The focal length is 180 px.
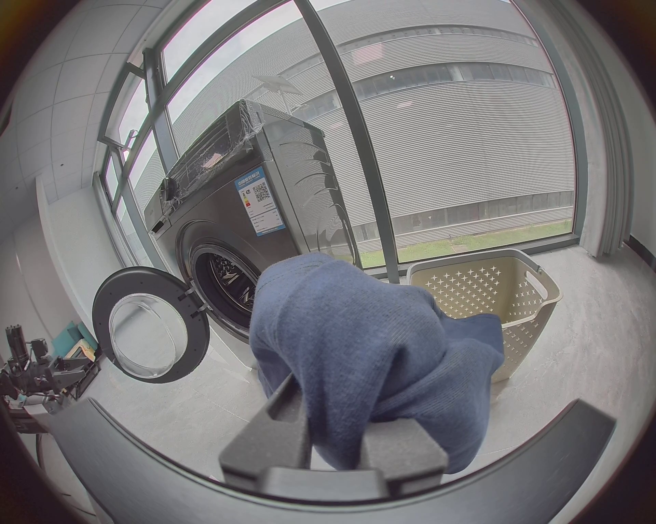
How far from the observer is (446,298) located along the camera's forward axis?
0.52m

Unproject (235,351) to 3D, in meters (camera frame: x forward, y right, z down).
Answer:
(0.684, -0.415, 0.402)

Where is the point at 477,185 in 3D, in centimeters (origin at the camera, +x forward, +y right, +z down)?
(73.7, 80.4, -41.3)

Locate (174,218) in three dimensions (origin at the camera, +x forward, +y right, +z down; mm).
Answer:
(376, -416, -117)

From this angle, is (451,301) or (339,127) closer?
(451,301)

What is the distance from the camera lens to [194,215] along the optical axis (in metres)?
0.34

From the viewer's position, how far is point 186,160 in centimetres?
28.1

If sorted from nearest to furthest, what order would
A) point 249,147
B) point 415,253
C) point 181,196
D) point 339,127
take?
1. point 249,147
2. point 181,196
3. point 339,127
4. point 415,253

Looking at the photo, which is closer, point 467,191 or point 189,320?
point 189,320

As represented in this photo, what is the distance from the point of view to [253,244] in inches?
13.08

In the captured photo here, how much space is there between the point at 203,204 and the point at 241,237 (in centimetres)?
11.8

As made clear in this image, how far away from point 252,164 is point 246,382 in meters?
0.88

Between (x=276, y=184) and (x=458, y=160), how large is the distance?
966 mm

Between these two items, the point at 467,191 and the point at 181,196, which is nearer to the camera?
the point at 181,196

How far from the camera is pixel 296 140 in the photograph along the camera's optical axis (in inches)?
13.70

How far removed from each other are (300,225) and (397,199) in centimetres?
78.9

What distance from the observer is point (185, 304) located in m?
0.49

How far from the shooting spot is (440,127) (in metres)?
0.67

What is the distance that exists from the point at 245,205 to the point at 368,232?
32.15 inches

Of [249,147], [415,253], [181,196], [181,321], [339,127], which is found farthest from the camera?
[415,253]

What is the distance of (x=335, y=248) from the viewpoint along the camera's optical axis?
0.46 meters

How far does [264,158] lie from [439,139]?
92.3 centimetres

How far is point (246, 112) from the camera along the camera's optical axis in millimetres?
214
